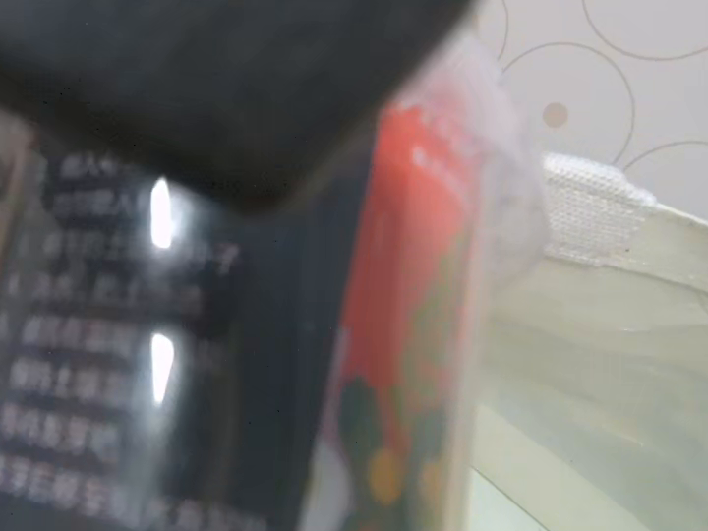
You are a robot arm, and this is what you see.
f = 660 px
What's the distance from my viewpoint to pixel (694, 107)? No need to be exact. Answer: 53 cm.
Check whether the distance from the camera to pixel (555, 519) exceeds 86 cm. Return a boolean. Answer: False
Please estimate how far pixel (555, 519) lies from pixel (694, 107). No need to be exact. Answer: 27 cm.
